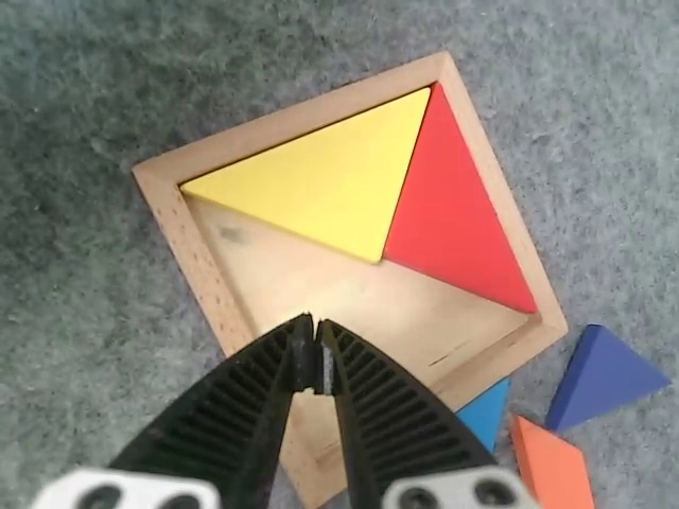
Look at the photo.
Operator: Looking at this photo, is the point at (394,235) or the point at (585,100) farther from where the picture was taken?
Robot: The point at (585,100)
Operator: If I'm looking through this camera, how far away is the point at (428,21) (cm)?
Robot: Approx. 19.0 cm
Operator: I'd like to know which is nearer the camera: the point at (65,326) or the point at (365,98).
Robot: The point at (65,326)
Operator: Need depth of the point at (537,458) from the camera. In cm, please.
Robot: Approx. 18.3 cm
Operator: How far back from the lens is the point at (562,459) (cm)?
Robot: Approx. 18.6 cm
